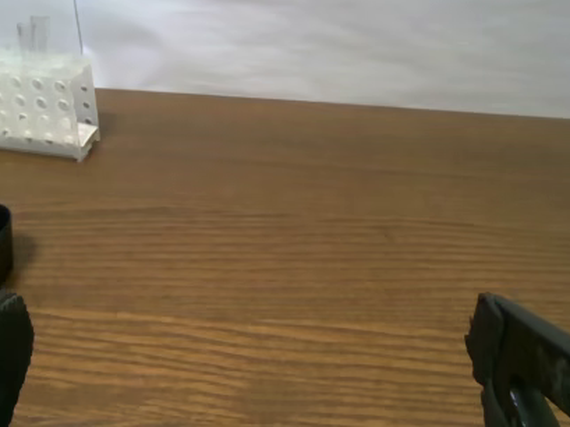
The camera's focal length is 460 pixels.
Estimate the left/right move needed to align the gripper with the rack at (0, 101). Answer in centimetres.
It comes to 24.8 centimetres to the left.
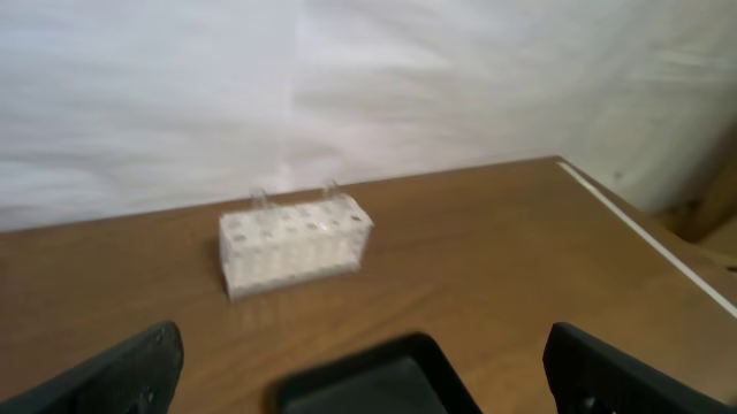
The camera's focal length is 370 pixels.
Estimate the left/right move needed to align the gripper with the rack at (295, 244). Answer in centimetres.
It comes to 9.9 centimetres to the left.
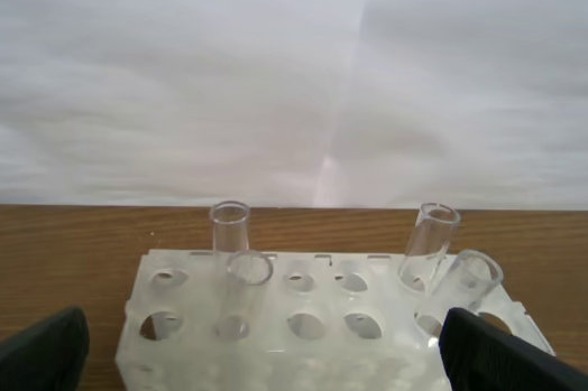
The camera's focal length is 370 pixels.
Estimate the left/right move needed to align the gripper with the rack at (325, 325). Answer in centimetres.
It comes to 2.6 centimetres to the right.
